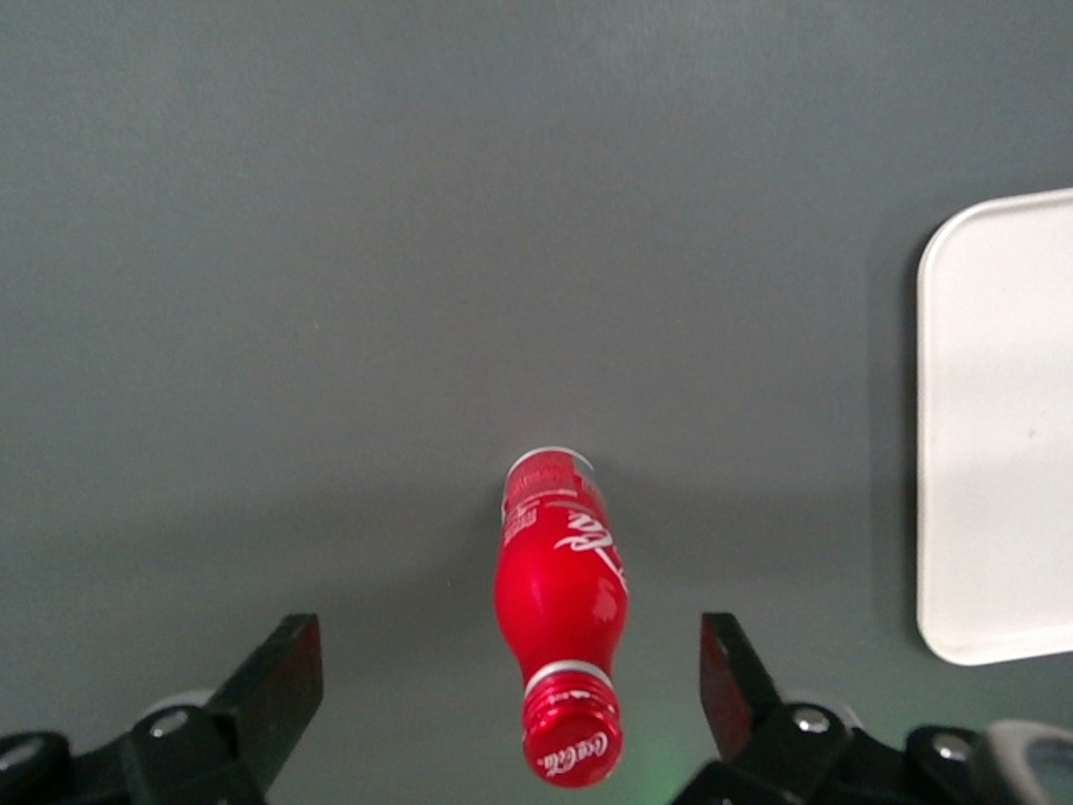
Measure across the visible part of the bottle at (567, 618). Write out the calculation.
Real size ≈ 4.5 cm
Endpoints: (498, 618), (624, 618)
Size in pixels = 624 − 498 = 126 px
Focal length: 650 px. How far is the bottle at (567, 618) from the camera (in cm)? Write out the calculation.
Distance = focal length × real size ÷ size in pixels = 650 × 4.5 ÷ 126 = 23.2 cm
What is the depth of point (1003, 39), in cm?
30.7
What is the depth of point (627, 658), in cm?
37.7
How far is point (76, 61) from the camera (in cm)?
28.7
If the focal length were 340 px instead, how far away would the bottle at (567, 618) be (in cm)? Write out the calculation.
Distance = focal length × real size ÷ size in pixels = 340 × 4.5 ÷ 126 = 12.1 cm
